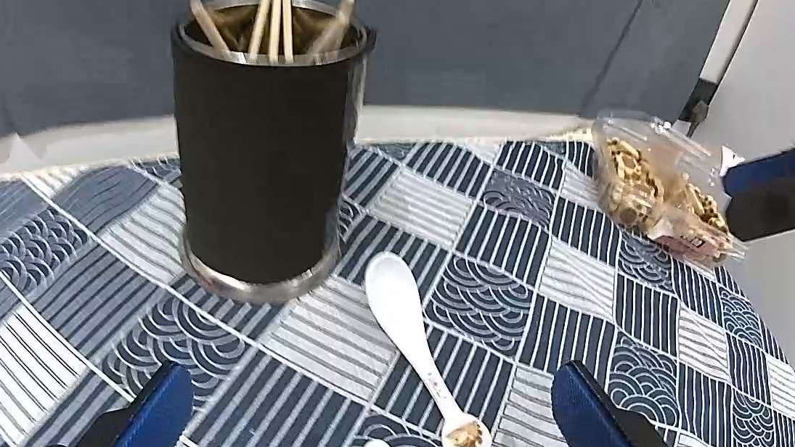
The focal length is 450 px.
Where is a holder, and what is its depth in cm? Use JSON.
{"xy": [266, 153], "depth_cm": 20.6}
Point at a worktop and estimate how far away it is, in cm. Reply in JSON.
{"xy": [698, 276], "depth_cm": 38.8}
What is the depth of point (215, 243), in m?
0.255
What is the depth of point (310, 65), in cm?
17.9
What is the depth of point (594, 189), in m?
0.450
